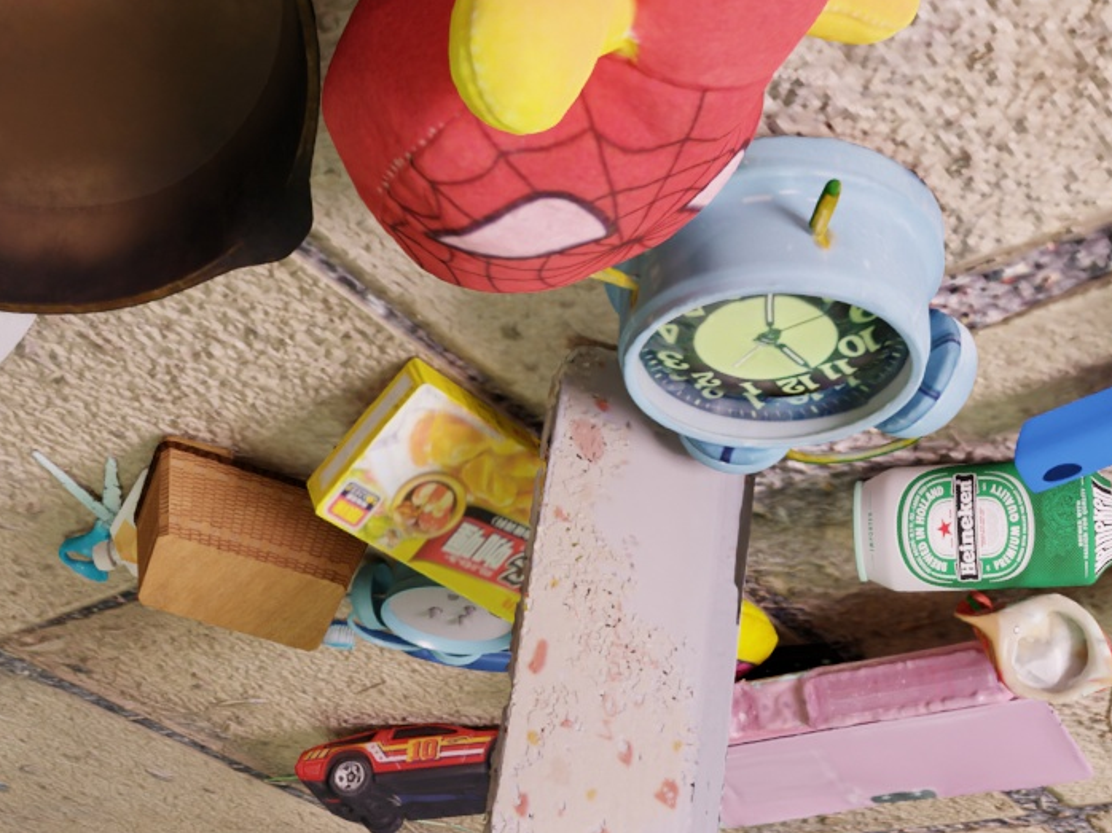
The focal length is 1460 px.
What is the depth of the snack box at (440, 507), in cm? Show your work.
Opposite edges: (307, 481), (517, 608)
Real size ≈ 11.0 cm
Apparent size = √((517 - 307)² + (608 - 481)²) = 245 px
Distance from the camera = focal length · real size / apparent size = 1460 · 11.0 / 245 = 65.6 cm
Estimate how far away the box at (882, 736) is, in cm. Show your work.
Opposite edges: (719, 814), (1090, 765)
Real size ≈ 20.2 cm
Apparent size = √((1090 - 719)² + (814 - 765)²) = 374 px
Distance from the camera = focal length · real size / apparent size = 1460 · 20.2 / 374 = 78.9 cm
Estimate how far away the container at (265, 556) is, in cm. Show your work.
Opposite edges: (137, 514), (352, 575)
Real size ≈ 10.7 cm
Apparent size = √((352 - 137)² + (575 - 514)²) = 223 px
Distance from the camera = focal length · real size / apparent size = 1460 · 10.7 / 223 = 70.1 cm
